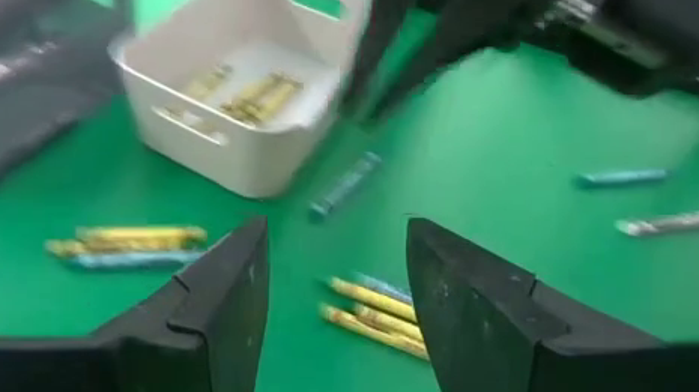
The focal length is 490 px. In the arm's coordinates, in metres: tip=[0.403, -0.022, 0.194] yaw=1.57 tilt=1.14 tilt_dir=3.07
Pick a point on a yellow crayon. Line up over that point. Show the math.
Yellow crayon: at (332, 314)
Spot straight below the gripper: below the image
Error right in the image ≈ 0.040 m
Error up in the image ≈ 0.075 m
Image right, in the arm's axes = (cos(yaw), sin(yaw)) = (cos(1.57), sin(1.57)) = (0.001, 1.000)
Image up, in the arm's axes = (-sin(yaw), cos(yaw)) = (-1.000, 0.001)
Move = error right * image right + error up * image up = 0.040 * (0.001, 1.000) + 0.075 * (-1.000, 0.001) = (-0.075, 0.040) m
New position = tip + move = (0.403, -0.022) + (-0.075, 0.040) = (0.328, 0.018) m
Length of the move = sqrt((-0.075)^2 + 0.040^2) = 0.085 m
Lined up to begin with (within 0.02 m)? 0.085 >= 0.02, so no
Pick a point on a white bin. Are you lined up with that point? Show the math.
White bin: at (247, 27)
Spot straight below the gripper: below the image
Error right in the image ≈ -0.034 m
Error up in the image ≈ 0.353 m
Image right, in the arm's axes = (cos(yaw), sin(yaw)) = (cos(1.57), sin(1.57)) = (0.001, 1.000)
Image up, in the arm's axes = (-sin(yaw), cos(yaw)) = (-1.000, 0.001)
Move = error right * image right + error up * image up = -0.034 * (0.001, 1.000) + 0.353 * (-1.000, 0.001) = (-0.353, -0.034) m
New position = tip + move = (0.403, -0.022) + (-0.353, -0.034) = (0.050, -0.056) m
Length of the move = sqrt((-0.353)^2 + (-0.034)^2) = 0.355 m
Lined up (within 0.02 m)? 0.355 >= 0.02, so no
